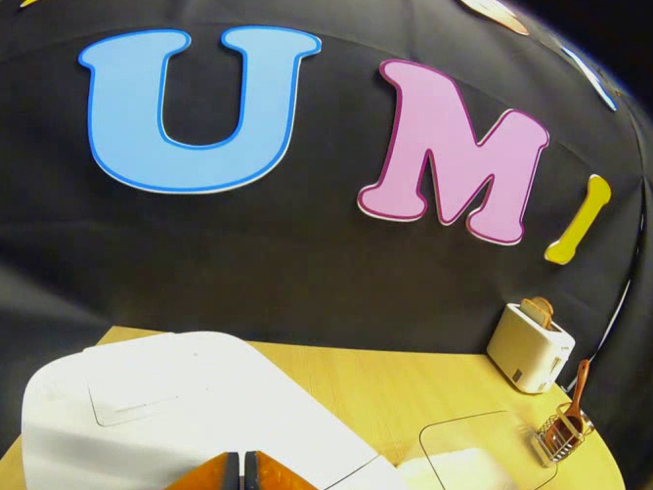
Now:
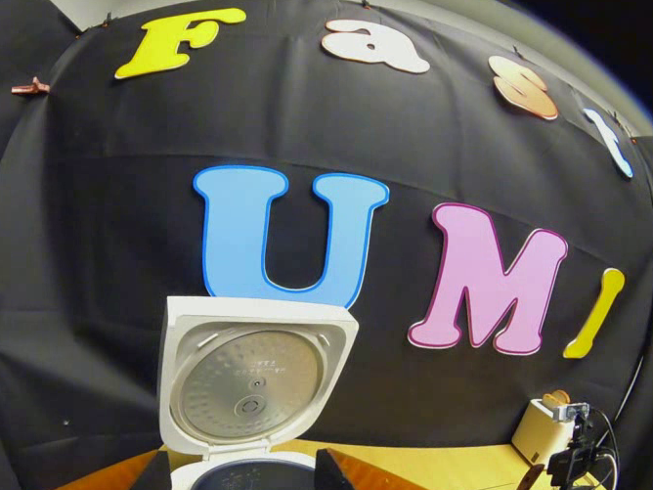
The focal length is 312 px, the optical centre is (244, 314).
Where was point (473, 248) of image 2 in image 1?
[436, 109]
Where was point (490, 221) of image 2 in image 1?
[455, 87]
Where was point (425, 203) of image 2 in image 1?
[370, 58]
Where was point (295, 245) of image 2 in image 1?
[202, 100]
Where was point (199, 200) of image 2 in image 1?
[85, 72]
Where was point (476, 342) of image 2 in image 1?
[445, 219]
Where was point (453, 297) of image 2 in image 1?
[413, 160]
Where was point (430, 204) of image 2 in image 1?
[377, 59]
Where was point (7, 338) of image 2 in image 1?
out of view
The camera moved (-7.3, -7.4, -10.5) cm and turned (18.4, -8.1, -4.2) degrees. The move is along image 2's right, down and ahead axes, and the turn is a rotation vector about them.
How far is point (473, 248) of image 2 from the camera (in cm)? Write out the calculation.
In image 1: (436, 109)
Lens distortion: too large to triangulate
Depth ~ 44.3 cm
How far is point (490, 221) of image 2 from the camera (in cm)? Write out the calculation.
In image 1: (455, 87)
Lens distortion: too large to triangulate
Depth ~ 42.0 cm
